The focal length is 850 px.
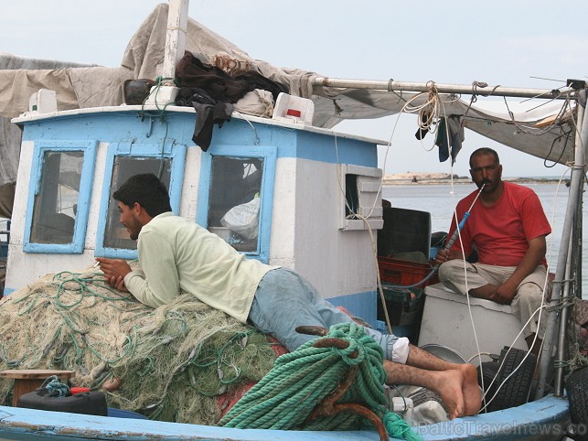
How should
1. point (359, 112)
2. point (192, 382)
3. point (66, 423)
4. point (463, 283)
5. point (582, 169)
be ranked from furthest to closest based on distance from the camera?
point (359, 112), point (463, 283), point (582, 169), point (192, 382), point (66, 423)

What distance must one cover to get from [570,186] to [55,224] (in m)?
3.88

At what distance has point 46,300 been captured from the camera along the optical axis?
5.27 meters

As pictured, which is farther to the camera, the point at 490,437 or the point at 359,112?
the point at 359,112

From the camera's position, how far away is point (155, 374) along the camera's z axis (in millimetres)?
4895

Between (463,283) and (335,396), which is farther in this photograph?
(463,283)

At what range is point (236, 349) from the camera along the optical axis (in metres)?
4.90

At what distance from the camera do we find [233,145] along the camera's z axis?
627 cm

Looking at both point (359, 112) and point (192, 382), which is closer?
point (192, 382)

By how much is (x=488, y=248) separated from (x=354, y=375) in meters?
3.61

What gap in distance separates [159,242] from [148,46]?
311 cm

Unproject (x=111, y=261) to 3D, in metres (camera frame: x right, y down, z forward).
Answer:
(-1.21, 0.27, 5.59)

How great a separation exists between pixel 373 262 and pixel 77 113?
2.74 metres

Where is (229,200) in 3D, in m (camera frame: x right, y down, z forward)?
(-0.48, -0.15, 6.27)

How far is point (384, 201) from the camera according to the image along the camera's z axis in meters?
9.08

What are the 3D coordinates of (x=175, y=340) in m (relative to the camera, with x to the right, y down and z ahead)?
(-0.69, 0.70, 4.94)

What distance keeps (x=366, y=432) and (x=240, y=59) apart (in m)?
4.57

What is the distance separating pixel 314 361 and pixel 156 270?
139 cm

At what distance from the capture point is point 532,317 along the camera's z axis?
19.9 feet

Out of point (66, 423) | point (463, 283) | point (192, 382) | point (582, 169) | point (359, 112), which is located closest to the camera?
point (66, 423)

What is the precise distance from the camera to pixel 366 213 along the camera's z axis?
23.1 feet

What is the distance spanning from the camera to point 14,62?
1057cm

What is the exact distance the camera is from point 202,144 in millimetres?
6203
